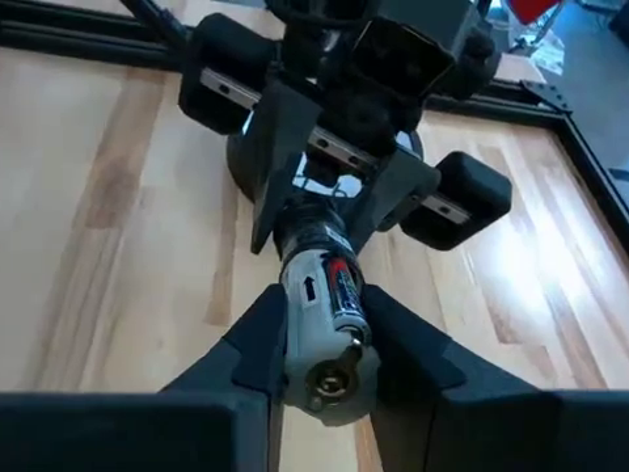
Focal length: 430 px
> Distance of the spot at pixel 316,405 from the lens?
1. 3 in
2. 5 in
1
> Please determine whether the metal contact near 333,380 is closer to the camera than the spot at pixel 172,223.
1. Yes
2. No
1
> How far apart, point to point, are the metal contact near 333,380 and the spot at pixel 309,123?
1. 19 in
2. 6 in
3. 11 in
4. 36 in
2
